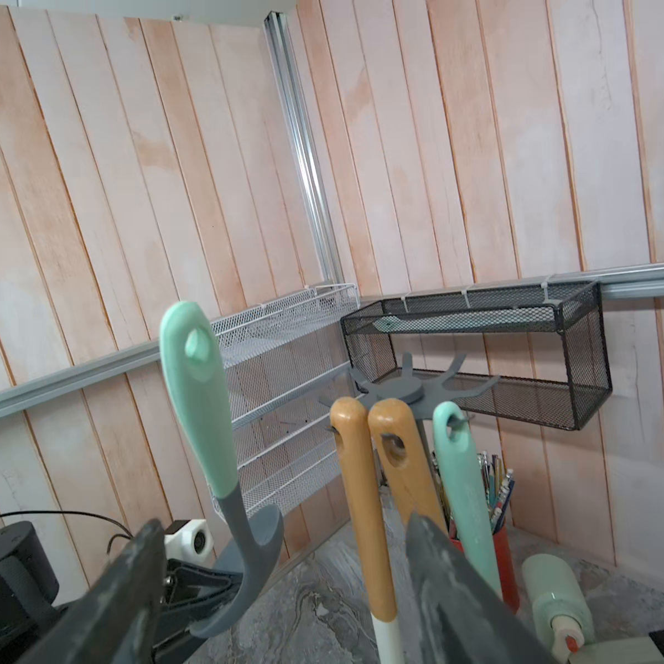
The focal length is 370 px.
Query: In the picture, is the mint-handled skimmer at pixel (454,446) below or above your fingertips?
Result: Above
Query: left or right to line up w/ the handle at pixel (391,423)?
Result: right
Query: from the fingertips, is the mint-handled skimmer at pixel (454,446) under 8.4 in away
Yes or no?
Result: Yes
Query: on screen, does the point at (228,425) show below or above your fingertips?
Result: Above
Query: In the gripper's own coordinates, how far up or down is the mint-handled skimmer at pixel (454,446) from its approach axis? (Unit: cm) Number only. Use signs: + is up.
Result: -4.4
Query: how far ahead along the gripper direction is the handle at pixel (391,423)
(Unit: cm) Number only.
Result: 8.0
